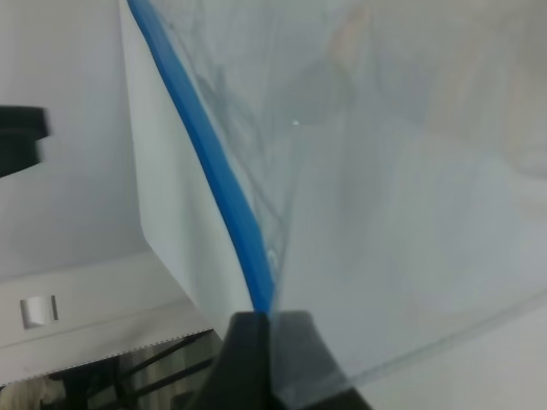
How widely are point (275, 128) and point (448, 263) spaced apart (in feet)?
0.555

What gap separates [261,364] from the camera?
96 millimetres

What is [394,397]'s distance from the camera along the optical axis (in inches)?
14.62

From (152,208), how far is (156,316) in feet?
2.647

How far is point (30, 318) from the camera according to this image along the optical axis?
55.30 inches

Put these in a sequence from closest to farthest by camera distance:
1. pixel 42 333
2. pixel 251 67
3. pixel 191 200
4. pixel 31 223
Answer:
pixel 251 67 < pixel 191 200 < pixel 31 223 < pixel 42 333

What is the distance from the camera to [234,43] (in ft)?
1.553

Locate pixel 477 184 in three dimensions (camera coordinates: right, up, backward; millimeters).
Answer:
(91, 9, -288)

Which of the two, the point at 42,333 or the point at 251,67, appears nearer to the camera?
the point at 251,67

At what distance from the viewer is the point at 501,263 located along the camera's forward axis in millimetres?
285

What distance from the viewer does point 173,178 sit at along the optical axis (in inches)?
26.90

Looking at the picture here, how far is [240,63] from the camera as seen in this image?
1.545 feet

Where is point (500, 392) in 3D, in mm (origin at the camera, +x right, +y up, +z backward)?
(104, -86, -301)

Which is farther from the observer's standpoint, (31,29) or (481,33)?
(31,29)

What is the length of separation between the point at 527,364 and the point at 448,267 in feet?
0.183

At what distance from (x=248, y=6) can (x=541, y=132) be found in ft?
0.837

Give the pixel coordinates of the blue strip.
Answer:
(201,140)

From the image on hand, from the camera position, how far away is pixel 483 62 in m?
0.273
